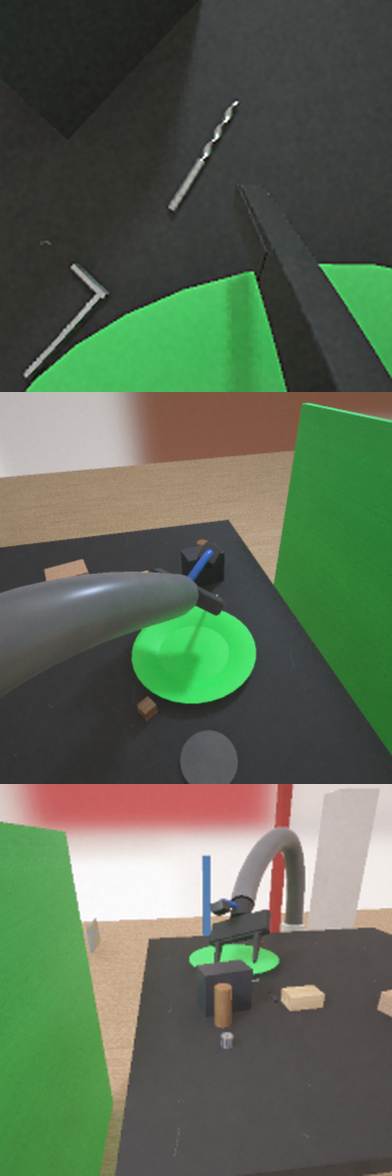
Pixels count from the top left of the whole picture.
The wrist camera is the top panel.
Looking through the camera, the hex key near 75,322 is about 16.4cm away.
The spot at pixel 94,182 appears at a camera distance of 18.5cm.
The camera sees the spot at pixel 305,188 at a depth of 16.8cm.
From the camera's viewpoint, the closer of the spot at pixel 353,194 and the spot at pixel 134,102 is the spot at pixel 353,194.
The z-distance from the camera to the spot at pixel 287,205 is 16.8cm.
